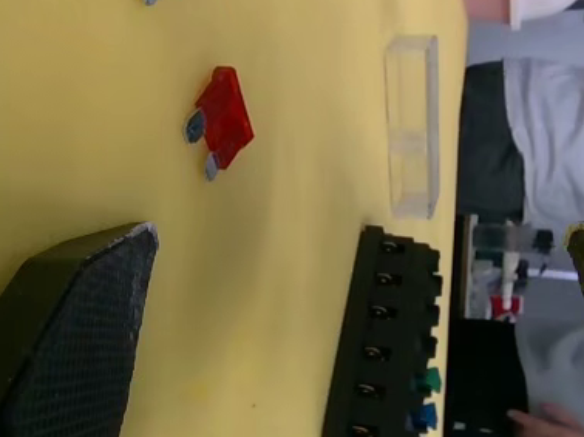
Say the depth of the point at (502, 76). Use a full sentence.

The z-distance from the camera to the point at (502, 76) is 0.912 meters.

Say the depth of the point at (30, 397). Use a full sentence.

The z-distance from the camera to the point at (30, 397) is 0.060 meters.

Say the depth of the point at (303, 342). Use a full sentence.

The z-distance from the camera to the point at (303, 342) is 0.181 meters.

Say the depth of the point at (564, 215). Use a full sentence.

The z-distance from the camera to the point at (564, 215) is 0.932 meters.

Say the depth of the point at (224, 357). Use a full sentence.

The z-distance from the camera to the point at (224, 357) is 0.130 meters.

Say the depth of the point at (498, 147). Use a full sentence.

The z-distance from the camera to the point at (498, 147) is 0.906 meters.

